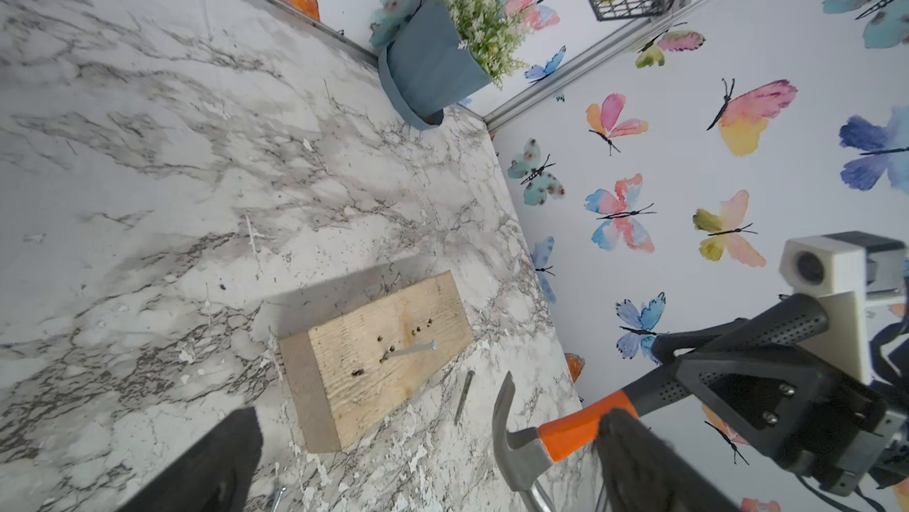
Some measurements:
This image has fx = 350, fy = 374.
Does the TCP fall short of the wood block at (347, 389) after 180 mm along its heading? Reply YES or NO.
NO

For the fingers to point straight at the blue-grey plant pot at (430, 73), how much horizontal and vertical travel is needed? Give it in mm. Roughly is fine.
Move the gripper 10 mm right and 47 mm up.

Would moving the gripper 200 mm in its pointing direction leave it still before the blue-grey plant pot at (430, 73)? Reply YES or NO.
YES

